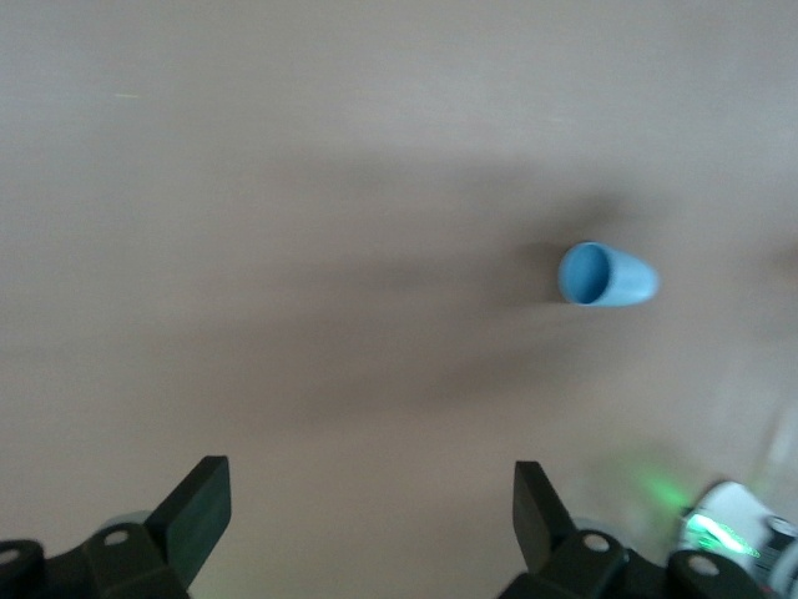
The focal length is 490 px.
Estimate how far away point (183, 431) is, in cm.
49.3
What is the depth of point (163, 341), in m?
0.458
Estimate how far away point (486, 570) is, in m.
0.755
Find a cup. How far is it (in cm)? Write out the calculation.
Location: (600, 275)
Opposite edges: (559, 271), (657, 278)
Span in the image = sqrt((657 - 559)**2 + (278 - 271)**2) = 98 px
True span ~ 12.9 cm
Distance from the camera = focal length * true span / span in the image = 490 * 12.9 / 98 = 64.5 cm
